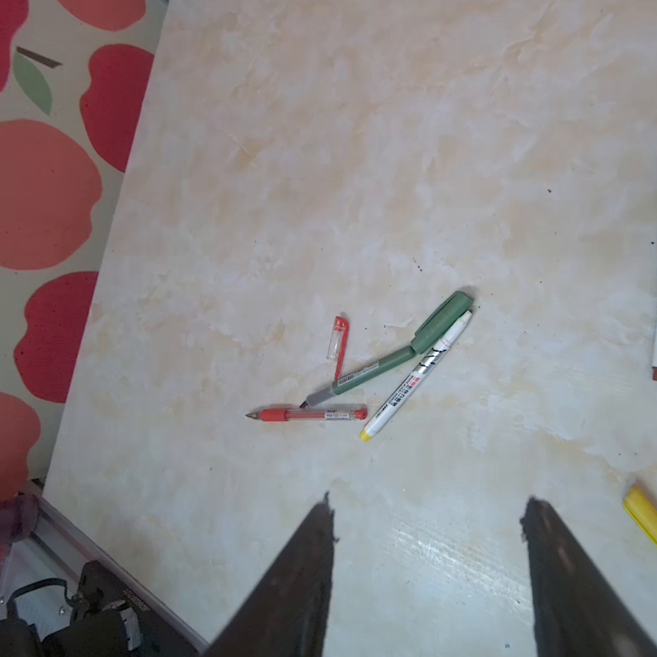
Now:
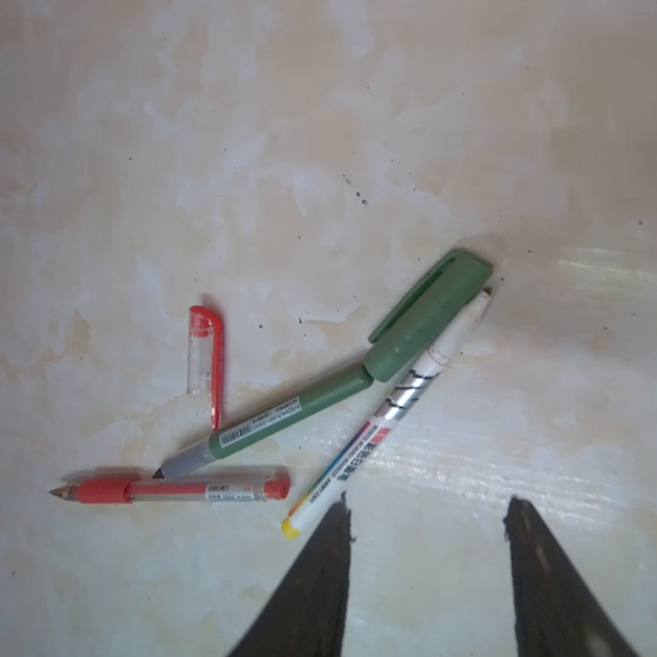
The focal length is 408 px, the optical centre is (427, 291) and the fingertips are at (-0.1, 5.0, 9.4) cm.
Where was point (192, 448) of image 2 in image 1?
[323, 389]
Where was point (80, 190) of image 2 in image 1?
[296, 262]
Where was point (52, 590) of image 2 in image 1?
[229, 480]
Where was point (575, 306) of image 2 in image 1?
[511, 321]
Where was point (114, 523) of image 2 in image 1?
[272, 437]
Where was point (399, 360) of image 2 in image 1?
[427, 342]
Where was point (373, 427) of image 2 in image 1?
[411, 377]
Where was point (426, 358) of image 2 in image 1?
[440, 342]
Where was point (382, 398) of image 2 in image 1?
[418, 363]
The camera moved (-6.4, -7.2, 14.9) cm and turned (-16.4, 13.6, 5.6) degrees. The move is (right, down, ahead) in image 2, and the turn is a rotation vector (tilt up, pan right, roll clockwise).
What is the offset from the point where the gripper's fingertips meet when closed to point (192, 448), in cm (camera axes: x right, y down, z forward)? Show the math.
Match in image 1: (323, 389)
Lens distortion: small
With the camera's turn undone = (323, 389) rotated by (16.4, -13.6, -5.6) degrees = (221, 289)
Parallax in y = 289 - 448 = -159 px
Pixels from centre = 289 - 291 = -2 px
Depth = (focal length · move down - pixels from centre · move ahead) / parallax = (408 · (-7.2) - (-2) · 14.9) / (-159) = (-2937.6 - (-29.8)) / (-159) = -2907.8 / (-159) = 18.3 cm
Right of the camera ≈ -10.6 cm
Down from the camera ≈ 6.6 cm
Offset = (right, down, depth) - fingertips = (-10.6, 6.6, 18.3) - (-0.1, 5.0, 9.4) = (-10.5, 1.6, 8.9) cm
Between the fingers? no
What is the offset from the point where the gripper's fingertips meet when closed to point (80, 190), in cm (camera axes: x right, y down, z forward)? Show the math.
Match in image 1: (296, 262)
Lens distortion: small
With the camera's turn undone = (296, 262) rotated by (16.4, -13.6, -5.6) degrees = (155, 148)
Parallax in x = 155 - 80 = 75 px
Pixels from centre = 155 - 427 = -272 px
Depth = (focal length · move right - pixels from centre · move ahead) / parallax = (408 · (-6.4) - (-272) · 14.9) / 75 = (-2611.2 - (-4052.8)) / 75 = 1441.6 / 75 = 19.2 cm
Right of the camera ≈ -16.4 cm
Down from the camera ≈ -4.4 cm
Offset = (right, down, depth) - fingertips = (-16.4, -4.4, 19.2) - (-0.1, 5.0, 9.4) = (-16.3, -9.4, 9.8) cm
Between the fingers? no
